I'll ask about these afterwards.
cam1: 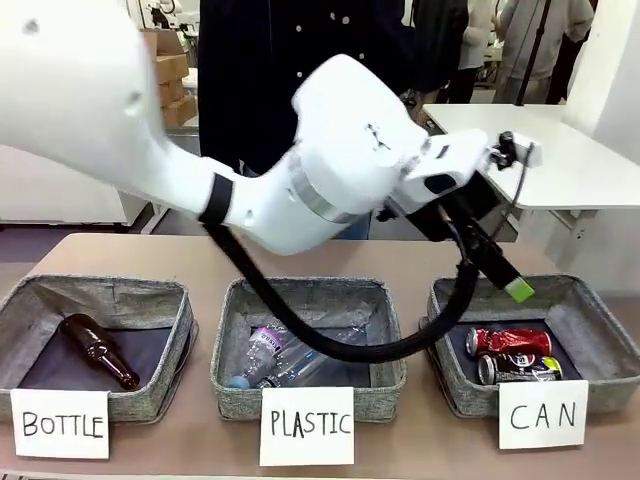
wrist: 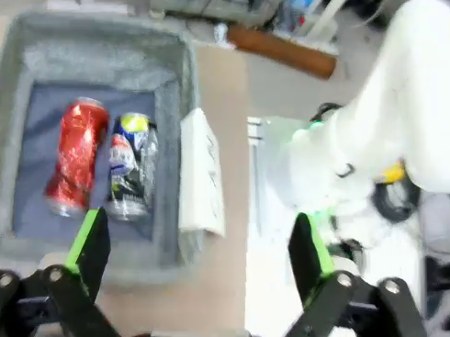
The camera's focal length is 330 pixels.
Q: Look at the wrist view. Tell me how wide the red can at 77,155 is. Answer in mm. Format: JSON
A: {"answer_mm": 44}
